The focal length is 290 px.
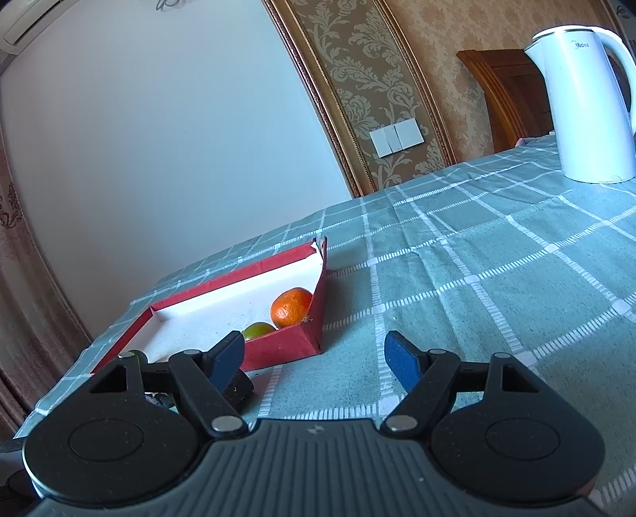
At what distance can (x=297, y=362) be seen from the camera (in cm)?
23.7

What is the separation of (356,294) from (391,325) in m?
0.076

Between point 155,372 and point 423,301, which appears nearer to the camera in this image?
point 155,372

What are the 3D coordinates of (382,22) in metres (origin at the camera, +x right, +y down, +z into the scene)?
(0.236, -0.829, 0.748)

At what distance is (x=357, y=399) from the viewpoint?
0.577 ft

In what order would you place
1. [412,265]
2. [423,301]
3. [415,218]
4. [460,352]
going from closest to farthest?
1. [460,352]
2. [423,301]
3. [412,265]
4. [415,218]

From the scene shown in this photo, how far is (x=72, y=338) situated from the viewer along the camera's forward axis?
92.3 cm

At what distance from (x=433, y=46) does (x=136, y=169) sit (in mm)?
1181

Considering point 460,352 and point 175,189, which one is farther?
point 175,189

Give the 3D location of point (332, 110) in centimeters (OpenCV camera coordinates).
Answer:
(5.5, -46.8, 81.8)

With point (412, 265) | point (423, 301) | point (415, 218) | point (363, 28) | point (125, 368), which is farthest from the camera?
point (363, 28)

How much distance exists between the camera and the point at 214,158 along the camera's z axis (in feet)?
2.937

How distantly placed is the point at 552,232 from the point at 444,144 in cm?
79.3

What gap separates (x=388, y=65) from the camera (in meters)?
0.800

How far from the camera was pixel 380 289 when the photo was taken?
288 millimetres

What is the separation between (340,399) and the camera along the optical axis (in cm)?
18.0

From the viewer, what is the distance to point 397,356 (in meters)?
0.117

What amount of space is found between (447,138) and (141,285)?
4.050ft

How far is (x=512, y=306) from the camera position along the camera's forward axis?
0.600 feet

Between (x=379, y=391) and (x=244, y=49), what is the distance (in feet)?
3.394

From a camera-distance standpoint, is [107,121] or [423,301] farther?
[107,121]

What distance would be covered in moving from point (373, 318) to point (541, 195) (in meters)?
0.301

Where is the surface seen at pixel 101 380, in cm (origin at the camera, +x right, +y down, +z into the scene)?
(-6.2, 3.4, 6.6)
